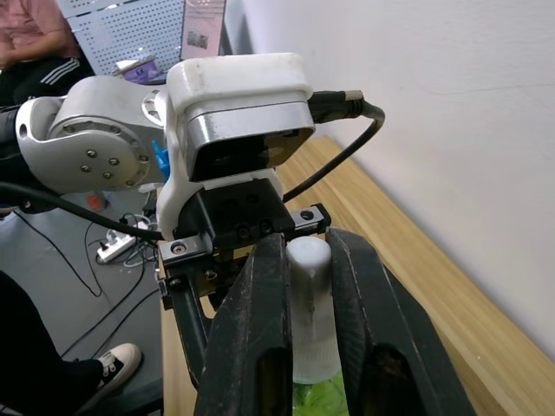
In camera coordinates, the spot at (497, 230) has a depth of 0.298 m.
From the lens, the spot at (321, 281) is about 0.092 m away.
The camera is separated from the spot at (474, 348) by 0.260 m.
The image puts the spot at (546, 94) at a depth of 0.219 m.
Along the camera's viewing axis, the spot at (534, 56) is 0.220 m out.
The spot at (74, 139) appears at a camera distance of 0.180 m.
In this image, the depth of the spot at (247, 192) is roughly 0.148 m.
